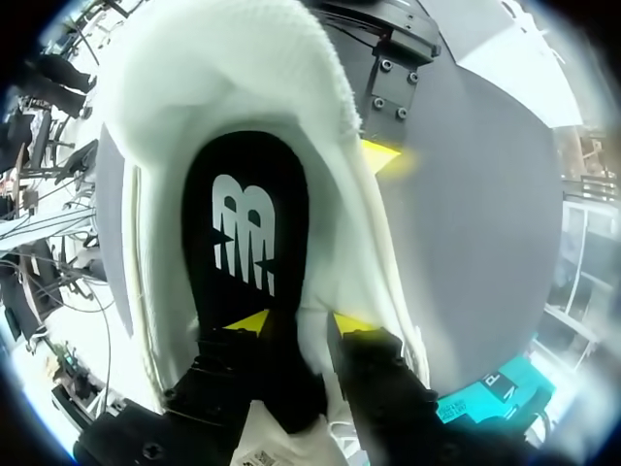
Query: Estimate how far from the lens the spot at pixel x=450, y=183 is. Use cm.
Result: ~12.5 cm
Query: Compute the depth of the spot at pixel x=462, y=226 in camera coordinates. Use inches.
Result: ~5.1 in
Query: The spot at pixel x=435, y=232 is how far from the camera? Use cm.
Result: ~13.1 cm
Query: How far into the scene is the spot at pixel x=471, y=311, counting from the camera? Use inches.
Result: ~5.7 in
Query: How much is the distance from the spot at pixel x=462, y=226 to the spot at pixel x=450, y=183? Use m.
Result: ~0.037 m
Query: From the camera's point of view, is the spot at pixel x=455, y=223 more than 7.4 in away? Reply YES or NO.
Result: NO
